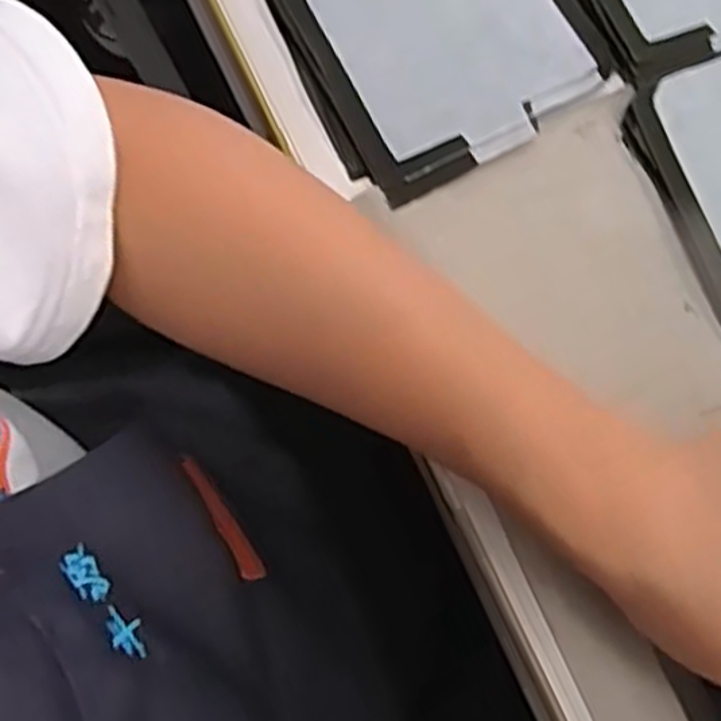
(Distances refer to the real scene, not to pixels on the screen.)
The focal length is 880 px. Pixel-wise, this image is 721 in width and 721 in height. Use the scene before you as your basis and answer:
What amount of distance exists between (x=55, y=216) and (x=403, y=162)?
160 millimetres

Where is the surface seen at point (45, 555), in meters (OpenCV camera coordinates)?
(-0.089, 0.055, 0.285)

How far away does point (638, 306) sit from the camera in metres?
0.376

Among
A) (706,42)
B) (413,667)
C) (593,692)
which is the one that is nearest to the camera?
(593,692)

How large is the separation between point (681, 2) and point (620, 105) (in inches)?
2.59

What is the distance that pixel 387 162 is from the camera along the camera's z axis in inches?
15.49

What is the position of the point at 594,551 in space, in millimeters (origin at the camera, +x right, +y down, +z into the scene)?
(80, 64, 301)

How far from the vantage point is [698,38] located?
1.290 ft

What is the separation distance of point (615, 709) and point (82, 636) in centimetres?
18.9

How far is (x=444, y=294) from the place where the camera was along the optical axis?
1.047 ft

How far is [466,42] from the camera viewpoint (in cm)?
40.2

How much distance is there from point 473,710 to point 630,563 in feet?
0.693

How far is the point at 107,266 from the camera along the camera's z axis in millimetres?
314

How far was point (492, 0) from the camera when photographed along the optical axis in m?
0.409

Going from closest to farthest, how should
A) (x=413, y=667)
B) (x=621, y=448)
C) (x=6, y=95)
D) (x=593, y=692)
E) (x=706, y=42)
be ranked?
(x=6, y=95) → (x=621, y=448) → (x=593, y=692) → (x=706, y=42) → (x=413, y=667)

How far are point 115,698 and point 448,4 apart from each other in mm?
314

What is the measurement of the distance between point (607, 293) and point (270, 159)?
15.7 centimetres

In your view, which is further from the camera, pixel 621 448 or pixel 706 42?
pixel 706 42

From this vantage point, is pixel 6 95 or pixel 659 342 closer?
pixel 6 95

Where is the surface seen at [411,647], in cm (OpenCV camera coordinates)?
(3.0, 14.7, 48.5)

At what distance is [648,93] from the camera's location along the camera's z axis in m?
0.391

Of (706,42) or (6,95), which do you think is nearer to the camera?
(6,95)

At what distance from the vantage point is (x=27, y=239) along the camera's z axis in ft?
0.917
